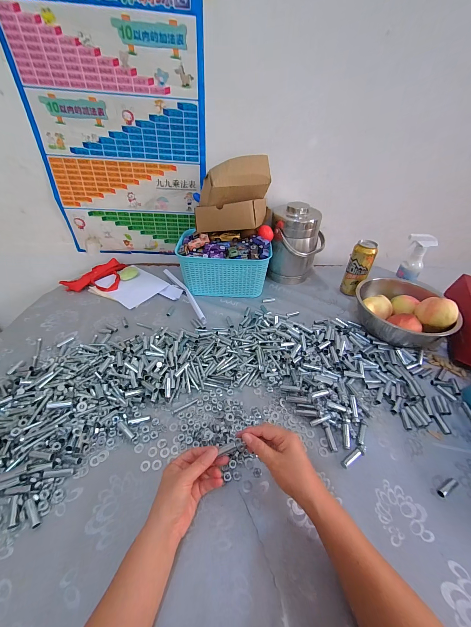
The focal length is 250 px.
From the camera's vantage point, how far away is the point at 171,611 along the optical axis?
299mm

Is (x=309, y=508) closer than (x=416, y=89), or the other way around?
(x=309, y=508)

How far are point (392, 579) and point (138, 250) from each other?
98.6cm

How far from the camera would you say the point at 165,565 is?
0.990ft

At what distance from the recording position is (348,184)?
0.843m

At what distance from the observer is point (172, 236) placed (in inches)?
34.87

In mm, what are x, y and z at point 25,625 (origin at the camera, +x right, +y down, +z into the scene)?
(-241, 359, 288)

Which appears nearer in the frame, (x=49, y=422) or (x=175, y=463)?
(x=175, y=463)

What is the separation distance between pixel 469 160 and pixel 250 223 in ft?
2.517

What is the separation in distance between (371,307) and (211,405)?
489mm

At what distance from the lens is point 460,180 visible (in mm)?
851

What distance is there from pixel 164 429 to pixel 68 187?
78.0 cm

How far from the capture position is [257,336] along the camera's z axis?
61.8cm

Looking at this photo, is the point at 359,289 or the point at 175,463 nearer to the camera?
the point at 175,463

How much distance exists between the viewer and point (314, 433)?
0.470 metres

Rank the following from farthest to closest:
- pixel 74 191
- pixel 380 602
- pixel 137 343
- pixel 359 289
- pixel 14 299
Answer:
1. pixel 14 299
2. pixel 74 191
3. pixel 359 289
4. pixel 137 343
5. pixel 380 602

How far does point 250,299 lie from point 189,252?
230 mm

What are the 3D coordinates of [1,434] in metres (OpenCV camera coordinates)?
(-0.401, 0.207, 0.430)

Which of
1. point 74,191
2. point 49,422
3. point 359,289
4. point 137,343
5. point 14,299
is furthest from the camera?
point 14,299

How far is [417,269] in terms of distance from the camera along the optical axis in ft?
2.566

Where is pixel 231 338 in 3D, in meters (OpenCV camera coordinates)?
(-0.009, 0.060, 0.614)

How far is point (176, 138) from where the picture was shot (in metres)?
0.709

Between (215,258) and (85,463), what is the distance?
1.736ft
